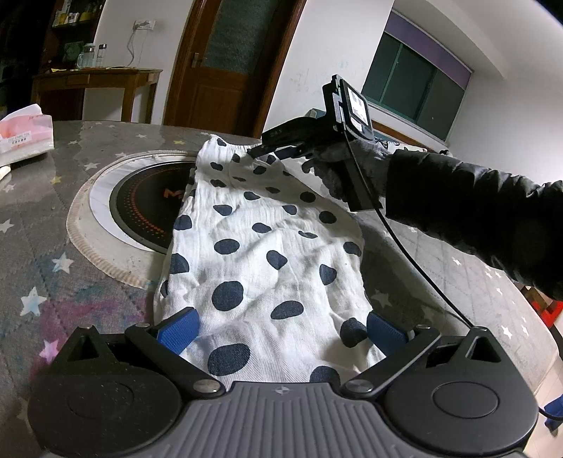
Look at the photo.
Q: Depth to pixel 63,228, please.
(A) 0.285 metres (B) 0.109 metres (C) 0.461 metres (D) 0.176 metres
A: D
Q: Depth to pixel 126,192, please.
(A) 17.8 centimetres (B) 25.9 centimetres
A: B
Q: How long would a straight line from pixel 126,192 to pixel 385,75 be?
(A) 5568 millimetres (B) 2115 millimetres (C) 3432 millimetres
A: C
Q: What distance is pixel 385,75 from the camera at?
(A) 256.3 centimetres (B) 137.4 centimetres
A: A
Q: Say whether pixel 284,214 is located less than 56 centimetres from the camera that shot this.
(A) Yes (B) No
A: A
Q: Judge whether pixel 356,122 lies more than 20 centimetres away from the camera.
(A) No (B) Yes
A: B
